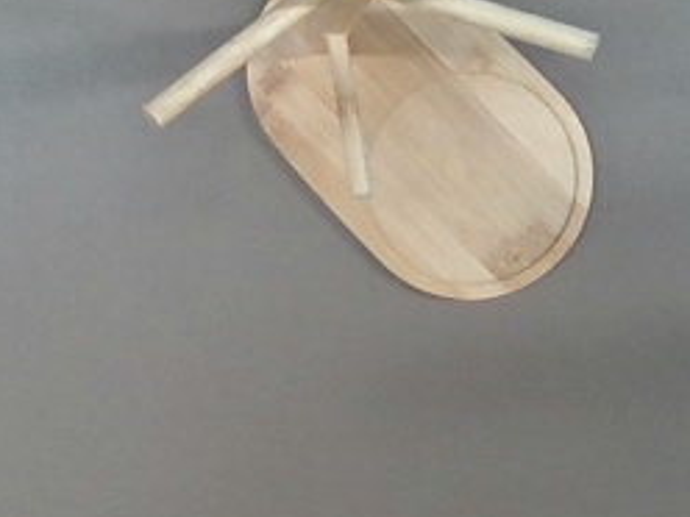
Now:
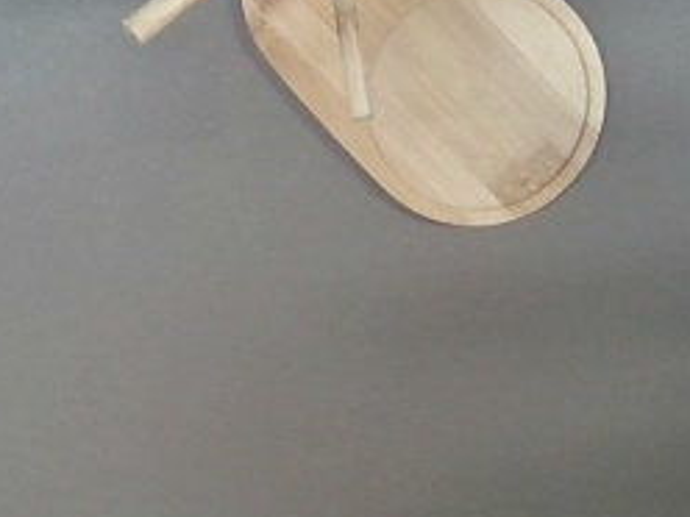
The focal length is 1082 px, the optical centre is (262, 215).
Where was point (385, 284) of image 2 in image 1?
[384, 355]
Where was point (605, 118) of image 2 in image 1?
[593, 196]
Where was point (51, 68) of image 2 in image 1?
[66, 147]
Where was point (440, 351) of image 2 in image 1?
[438, 420]
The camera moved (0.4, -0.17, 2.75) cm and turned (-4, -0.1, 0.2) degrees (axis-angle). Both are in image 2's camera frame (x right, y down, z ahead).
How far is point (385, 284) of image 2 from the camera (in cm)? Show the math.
Same point in image 1: (384, 355)
Lens distortion: small
Without the rotation = (384, 355) rotated by (4, 0.1, -0.2) degrees = (385, 278)
Disparity in y = 278 - 284 = -6 px, too small to triangulate
Depth: about 60.0 cm
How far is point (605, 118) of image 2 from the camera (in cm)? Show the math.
Same point in image 1: (593, 196)
Lens distortion: small
Without the rotation = (593, 196) rotated by (4, 0.1, -0.2) degrees = (596, 119)
Disparity in x = 596 - 605 = -9 px, too small to triangulate
Depth: about 58.7 cm
